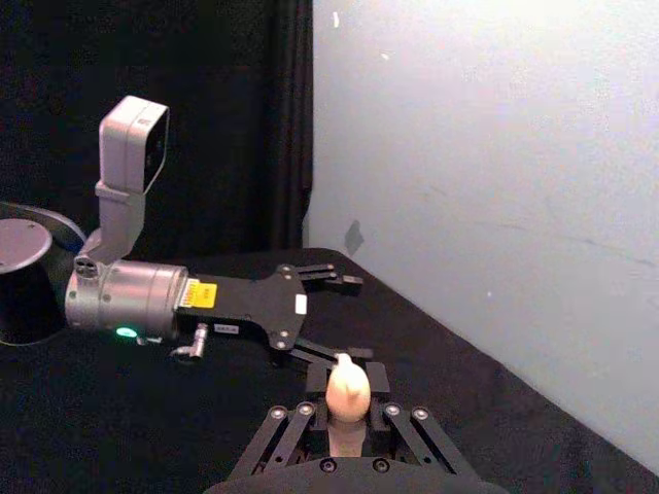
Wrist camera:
greater camera distance (the spoon at column 347, row 383, the point at column 22, row 316) = The point at column 22, row 316.
the point at column 284, row 169 camera distance = 90.8 cm.
3D dist the point at column 22, row 316 to the point at column 197, row 134 = 62.8 cm.
range the point at column 323, row 75 to the spoon at column 347, row 383 = 80.4 cm.
the point at column 323, row 75 depth from viewpoint = 83.5 cm.
